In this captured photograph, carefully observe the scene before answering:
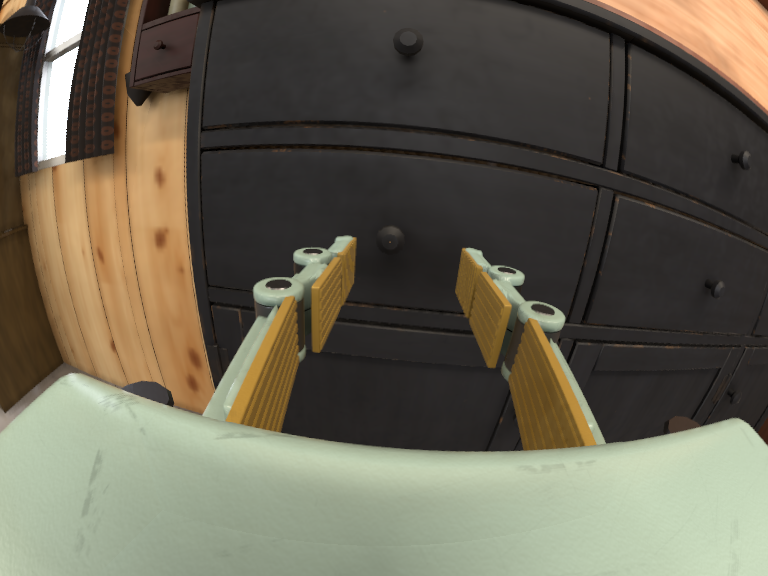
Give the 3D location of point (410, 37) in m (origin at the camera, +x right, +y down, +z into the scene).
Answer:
(0.022, -0.207, 0.216)

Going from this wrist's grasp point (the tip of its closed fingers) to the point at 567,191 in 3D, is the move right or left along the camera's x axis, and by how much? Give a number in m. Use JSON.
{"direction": "right", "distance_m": 0.169}

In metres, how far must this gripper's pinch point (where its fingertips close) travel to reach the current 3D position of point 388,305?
0.148

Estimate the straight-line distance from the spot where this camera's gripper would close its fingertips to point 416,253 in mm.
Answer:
124

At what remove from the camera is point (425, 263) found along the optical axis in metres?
0.323

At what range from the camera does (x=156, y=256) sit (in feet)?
2.921

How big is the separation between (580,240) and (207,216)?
40.1cm

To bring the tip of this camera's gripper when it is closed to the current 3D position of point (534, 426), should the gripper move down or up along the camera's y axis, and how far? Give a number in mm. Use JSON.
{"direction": "down", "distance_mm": 50}

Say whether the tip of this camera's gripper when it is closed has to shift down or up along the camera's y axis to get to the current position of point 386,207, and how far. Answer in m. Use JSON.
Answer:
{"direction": "up", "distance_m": 0.069}

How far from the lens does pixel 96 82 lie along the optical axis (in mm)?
590

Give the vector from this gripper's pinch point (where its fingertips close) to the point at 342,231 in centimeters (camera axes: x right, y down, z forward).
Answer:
(-5.5, -4.9, 11.7)

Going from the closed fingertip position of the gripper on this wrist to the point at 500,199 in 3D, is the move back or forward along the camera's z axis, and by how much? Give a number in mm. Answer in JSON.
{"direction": "forward", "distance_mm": 94}

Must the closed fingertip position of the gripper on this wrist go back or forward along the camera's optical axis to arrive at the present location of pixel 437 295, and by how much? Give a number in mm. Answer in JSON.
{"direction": "forward", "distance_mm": 135}

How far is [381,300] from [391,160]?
141mm

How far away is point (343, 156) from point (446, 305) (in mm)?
182

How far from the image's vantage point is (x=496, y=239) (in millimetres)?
308

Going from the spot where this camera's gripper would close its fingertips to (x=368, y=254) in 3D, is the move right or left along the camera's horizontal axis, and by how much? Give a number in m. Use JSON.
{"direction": "left", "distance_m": 0.030}

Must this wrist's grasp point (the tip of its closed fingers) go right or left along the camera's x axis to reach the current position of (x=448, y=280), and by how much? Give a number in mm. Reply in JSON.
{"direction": "right", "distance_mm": 51}

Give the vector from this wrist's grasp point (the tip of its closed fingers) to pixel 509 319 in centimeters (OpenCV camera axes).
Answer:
(4.3, 2.1, -5.7)

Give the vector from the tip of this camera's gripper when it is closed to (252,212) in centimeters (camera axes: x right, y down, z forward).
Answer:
(-15.0, -7.1, 11.4)
